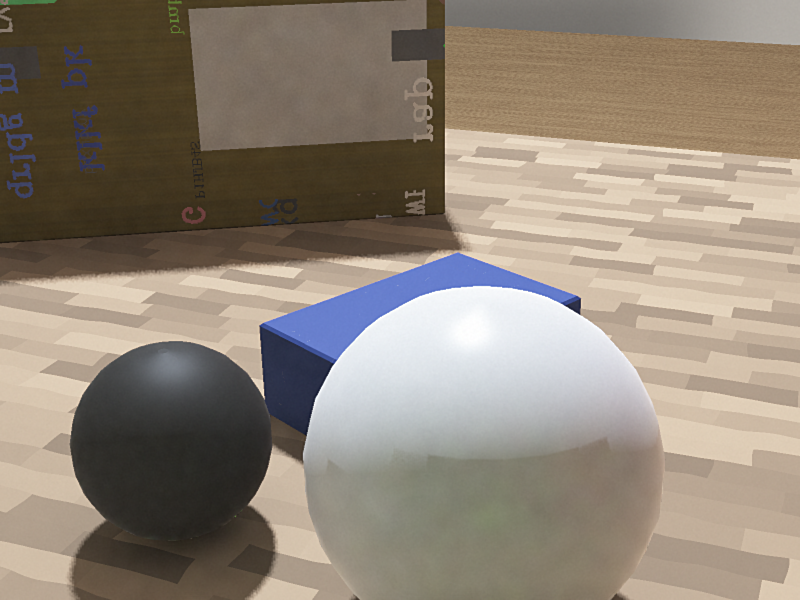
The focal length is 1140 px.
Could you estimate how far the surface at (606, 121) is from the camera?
In this image, the depth of the surface at (606, 121) is roughly 137.3 in.
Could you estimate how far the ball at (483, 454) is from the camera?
In this image, the depth of the ball at (483, 454) is roughly 7.1 in.
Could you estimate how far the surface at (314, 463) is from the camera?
In this image, the depth of the surface at (314, 463) is roughly 7.9 in.
